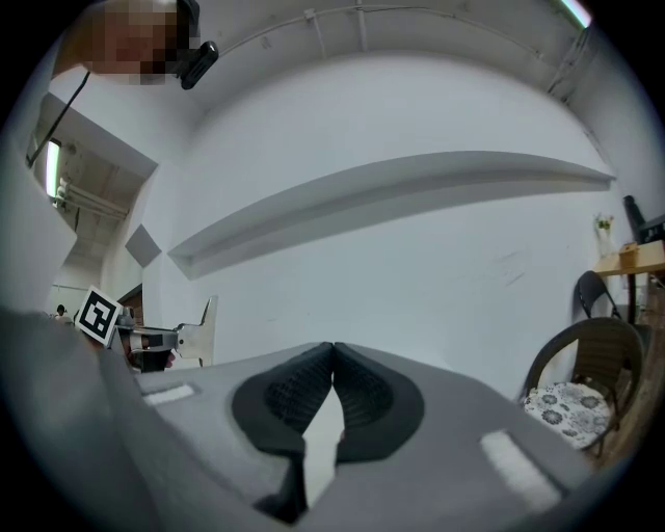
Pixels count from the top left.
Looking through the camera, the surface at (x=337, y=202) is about 25.4 inches away.
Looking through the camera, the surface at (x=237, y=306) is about 26.2 inches away.
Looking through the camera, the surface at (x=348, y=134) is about 20.1 inches away.
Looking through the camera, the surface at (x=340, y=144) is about 20.0 inches away.
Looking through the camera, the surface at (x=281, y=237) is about 26.4 inches away.
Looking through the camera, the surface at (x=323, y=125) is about 21.6 inches away.
